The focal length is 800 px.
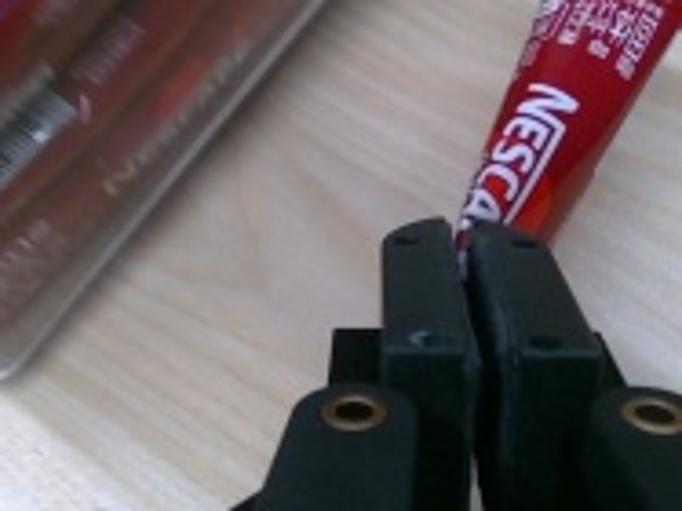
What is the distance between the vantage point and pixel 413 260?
0.096 meters

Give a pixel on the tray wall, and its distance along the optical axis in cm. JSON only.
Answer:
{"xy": [63, 264], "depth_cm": 14.3}

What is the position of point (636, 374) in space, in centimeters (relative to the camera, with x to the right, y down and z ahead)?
(5.3, 2.1, 14.0)

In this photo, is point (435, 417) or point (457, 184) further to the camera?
point (457, 184)

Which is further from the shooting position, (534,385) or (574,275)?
(574,275)

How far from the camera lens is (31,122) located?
0.390 ft

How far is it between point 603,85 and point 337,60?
7.2cm

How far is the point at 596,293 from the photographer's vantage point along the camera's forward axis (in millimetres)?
147

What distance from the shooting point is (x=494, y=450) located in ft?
0.256

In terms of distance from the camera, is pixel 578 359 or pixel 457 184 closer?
pixel 578 359

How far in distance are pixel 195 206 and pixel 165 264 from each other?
0.54 inches

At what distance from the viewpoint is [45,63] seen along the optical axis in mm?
114

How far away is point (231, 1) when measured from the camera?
0.141m

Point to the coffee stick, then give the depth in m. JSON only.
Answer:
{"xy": [581, 78], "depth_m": 0.120}

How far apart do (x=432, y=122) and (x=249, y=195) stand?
0.041m

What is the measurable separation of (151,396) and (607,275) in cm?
8.7

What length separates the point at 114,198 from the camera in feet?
0.476

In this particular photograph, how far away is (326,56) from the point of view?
7.00 inches

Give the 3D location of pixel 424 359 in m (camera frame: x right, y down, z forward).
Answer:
(0.008, 0.010, 0.075)
